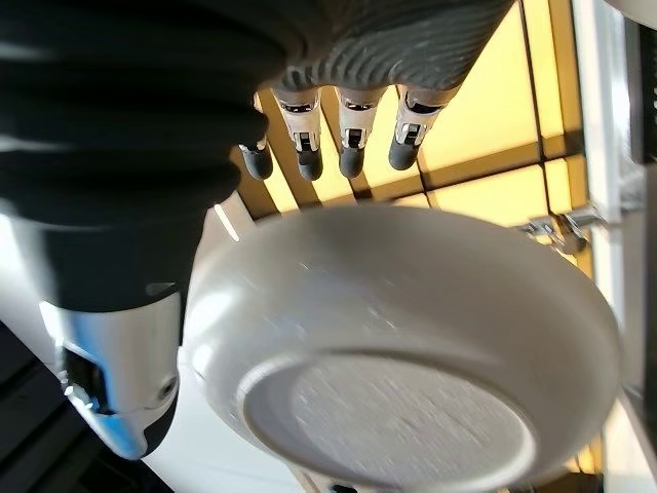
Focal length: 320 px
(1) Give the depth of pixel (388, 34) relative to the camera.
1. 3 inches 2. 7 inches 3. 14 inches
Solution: 1
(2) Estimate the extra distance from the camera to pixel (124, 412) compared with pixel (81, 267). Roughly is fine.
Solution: 1 inch.
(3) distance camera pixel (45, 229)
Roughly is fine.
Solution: 2 inches.
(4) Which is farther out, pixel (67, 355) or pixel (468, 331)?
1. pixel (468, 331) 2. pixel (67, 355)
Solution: 1
